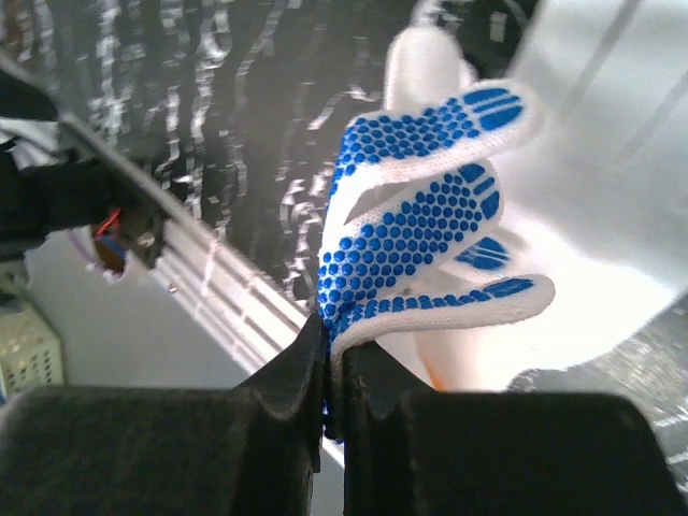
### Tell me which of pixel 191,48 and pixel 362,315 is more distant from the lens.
Pixel 191,48 is the farther one.

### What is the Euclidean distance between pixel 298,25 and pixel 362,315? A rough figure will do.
8 inches

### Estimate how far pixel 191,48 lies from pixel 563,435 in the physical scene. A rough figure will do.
I'd say 13 inches.

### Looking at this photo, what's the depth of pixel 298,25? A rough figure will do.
Somewhere near 10 inches.

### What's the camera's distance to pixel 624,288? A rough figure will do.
Depth: 7 inches.

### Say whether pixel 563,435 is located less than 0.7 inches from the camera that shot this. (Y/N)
N

